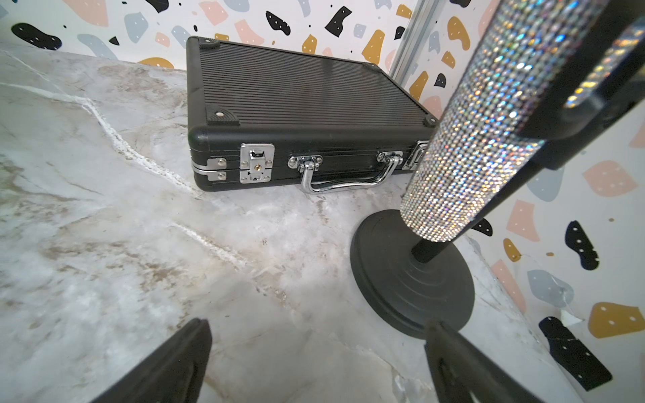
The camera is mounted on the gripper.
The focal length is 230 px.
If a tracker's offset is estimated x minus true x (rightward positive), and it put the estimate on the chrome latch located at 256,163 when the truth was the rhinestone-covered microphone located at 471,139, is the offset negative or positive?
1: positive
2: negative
2
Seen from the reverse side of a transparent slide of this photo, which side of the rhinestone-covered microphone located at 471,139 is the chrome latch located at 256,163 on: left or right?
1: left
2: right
2
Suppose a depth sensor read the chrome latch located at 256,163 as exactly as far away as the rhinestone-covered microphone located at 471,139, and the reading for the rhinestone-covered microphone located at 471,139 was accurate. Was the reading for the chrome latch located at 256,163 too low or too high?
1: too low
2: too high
1
